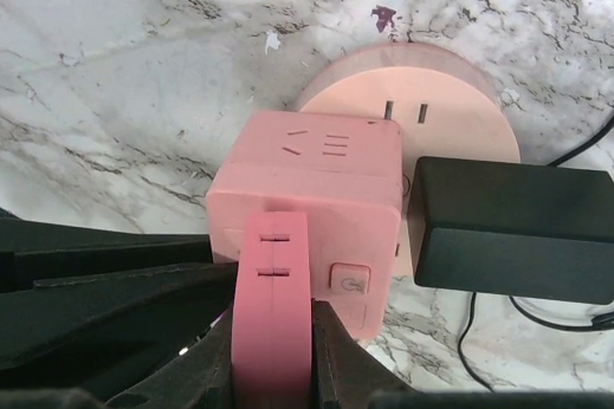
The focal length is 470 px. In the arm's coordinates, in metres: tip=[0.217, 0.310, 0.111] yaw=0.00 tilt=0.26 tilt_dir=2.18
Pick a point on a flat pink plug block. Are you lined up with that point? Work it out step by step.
Flat pink plug block: pixel (270, 364)
Where the gripper would land: (324, 167)
Error right in the image ≈ 0.005 m, after correcting for the viewing angle (in raw pixels, the point is left of the landing spot)
Error up in the image ≈ 0.023 m, after correcting for the viewing angle (in raw pixels, the point is below the landing spot)
Image right, in the arm's axes = (cos(yaw), sin(yaw)) = (cos(0.00), sin(0.00)) = (1.000, 0.000)
Image up, in the arm's axes = (-sin(yaw), cos(yaw)) = (0.000, 1.000)
Move = error right · image right + error up · image up = 0.005 · (1.000, 0.000) + 0.023 · (0.000, 1.000) = (0.005, 0.023) m
Goal = tip + move = (0.217, 0.310) + (0.005, 0.023) = (0.222, 0.333) m
Distance to move = √(0.005² + 0.023²) = 0.024 m
Lined up (within 0.02 m)? 0.024 ≥ 0.02, so no
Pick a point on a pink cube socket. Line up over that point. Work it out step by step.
Pink cube socket: pixel (314, 193)
Where the gripper would land: (324, 167)
Error right in the image ≈ 0.007 m, after correcting for the viewing angle (in raw pixels, the point is left of the landing spot)
Error up in the image ≈ 0.035 m, after correcting for the viewing angle (in raw pixels, the point is below the landing spot)
Image right, in the arm's axes = (cos(yaw), sin(yaw)) = (cos(0.00), sin(0.00)) = (1.000, 0.000)
Image up, in the arm's axes = (-sin(yaw), cos(yaw)) = (0.000, 1.000)
Move = error right · image right + error up · image up = 0.007 · (1.000, 0.000) + 0.035 · (0.000, 1.000) = (0.007, 0.035) m
Goal = tip + move = (0.217, 0.310) + (0.007, 0.035) = (0.224, 0.345) m
Distance to move = √(0.007² + 0.035²) = 0.036 m
Already lined up (within 0.02 m)? 0.036 ≥ 0.02, so no
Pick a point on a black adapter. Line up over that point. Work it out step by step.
Black adapter: pixel (527, 228)
Where the gripper would land: (324, 167)
Error right in the image ≈ 0.075 m
Error up in the image ≈ 0.017 m, after correcting for the viewing angle (in raw pixels, the point is below the landing spot)
Image right, in the arm's axes = (cos(yaw), sin(yaw)) = (cos(0.00), sin(0.00)) = (1.000, 0.000)
Image up, in the arm's axes = (-sin(yaw), cos(yaw)) = (0.000, 1.000)
Move = error right · image right + error up · image up = 0.075 · (1.000, 0.000) + 0.017 · (0.000, 1.000) = (0.075, 0.017) m
Goal = tip + move = (0.217, 0.310) + (0.075, 0.017) = (0.292, 0.327) m
Distance to move = √(0.075² + 0.017²) = 0.077 m
Already lined up (within 0.02 m)? 0.077 ≥ 0.02, so no
